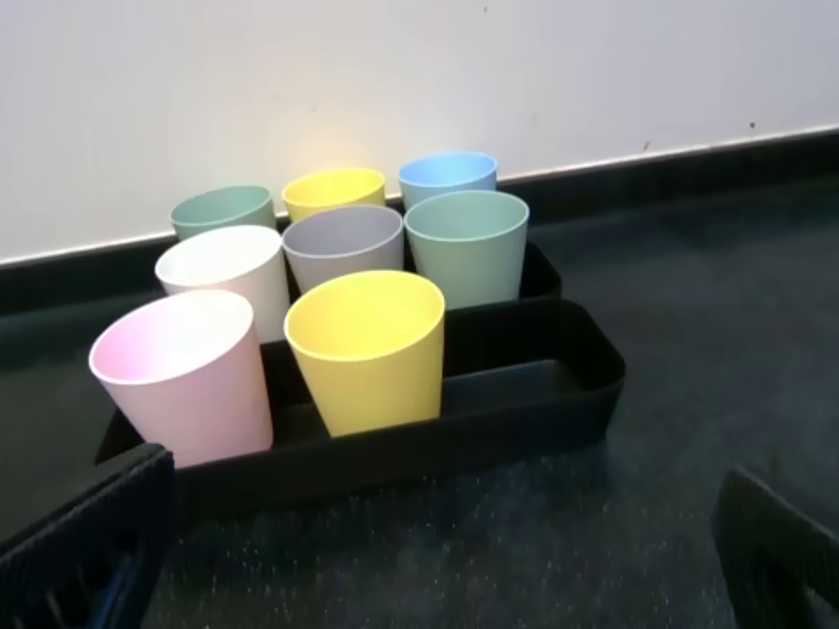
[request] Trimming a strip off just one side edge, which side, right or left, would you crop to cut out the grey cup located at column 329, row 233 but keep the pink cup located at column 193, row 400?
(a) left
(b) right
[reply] b
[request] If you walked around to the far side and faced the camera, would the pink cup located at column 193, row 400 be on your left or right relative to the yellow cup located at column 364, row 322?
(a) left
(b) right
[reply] b
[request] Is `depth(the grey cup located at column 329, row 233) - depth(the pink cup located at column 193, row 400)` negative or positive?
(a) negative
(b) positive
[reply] b
